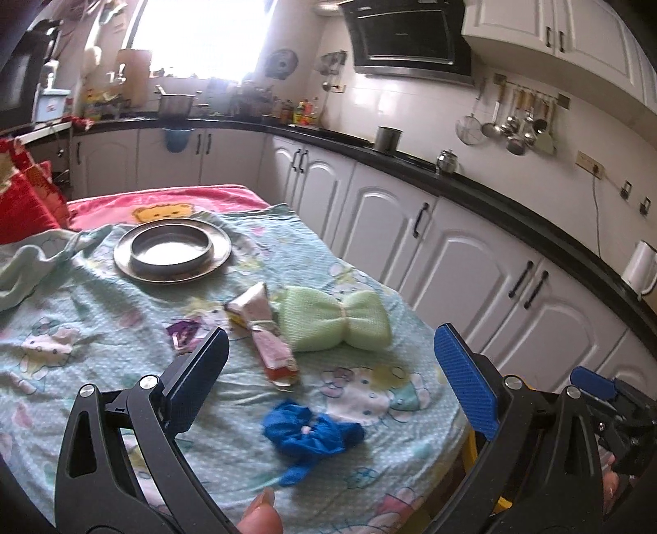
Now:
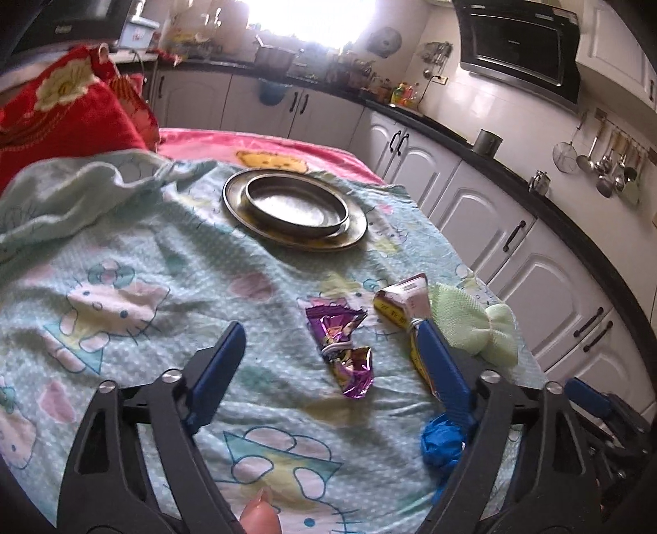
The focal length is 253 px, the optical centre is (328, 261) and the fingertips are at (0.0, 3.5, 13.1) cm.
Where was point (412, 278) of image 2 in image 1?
[251, 288]
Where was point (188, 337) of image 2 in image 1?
[92, 359]
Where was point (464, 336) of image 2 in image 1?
[311, 328]
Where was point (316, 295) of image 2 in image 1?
[179, 318]
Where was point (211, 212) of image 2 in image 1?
[105, 269]
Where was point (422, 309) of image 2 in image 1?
[260, 312]
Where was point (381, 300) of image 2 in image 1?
[228, 312]
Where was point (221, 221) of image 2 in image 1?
[111, 275]
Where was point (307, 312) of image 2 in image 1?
[168, 331]
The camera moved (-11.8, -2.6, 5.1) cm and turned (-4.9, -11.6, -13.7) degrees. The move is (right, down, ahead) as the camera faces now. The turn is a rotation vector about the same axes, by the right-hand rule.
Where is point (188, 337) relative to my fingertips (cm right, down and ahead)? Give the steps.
Same point in image 1: (92, 359)
Lens distortion: too large to triangulate
Depth ≈ 15.8 cm
Right of the camera ≈ -10.2 cm
Down from the camera ≈ 5.5 cm
From the fingertips = (right, down, depth) − fingertips = (-10.2, 5.5, 15.8) − (0.0, 3.5, 13.1) = (-10.2, 2.0, 2.7) cm
If I closed now, would that point be between the fingertips? no
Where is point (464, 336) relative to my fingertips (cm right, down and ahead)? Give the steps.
Same point in image 1: (311, 328)
Lens distortion: too large to triangulate
Depth ≈ 22.4 cm
Right of the camera ≈ 13.9 cm
Down from the camera ≈ 7.6 cm
From the fingertips = (right, down, depth) − fingertips = (13.9, 7.6, 22.4) − (0.0, 3.5, 13.1) = (13.9, 4.1, 9.3) cm
If I closed now, would that point be between the fingertips? no
